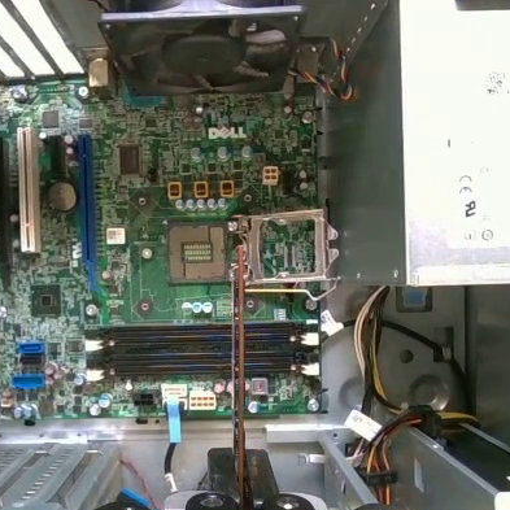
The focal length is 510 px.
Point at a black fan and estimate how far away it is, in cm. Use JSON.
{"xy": [199, 44], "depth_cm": 25.1}
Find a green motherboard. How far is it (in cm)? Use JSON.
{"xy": [147, 178], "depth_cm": 36.1}
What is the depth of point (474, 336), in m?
0.369
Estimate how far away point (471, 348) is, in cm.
37.0
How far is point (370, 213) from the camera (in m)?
0.269
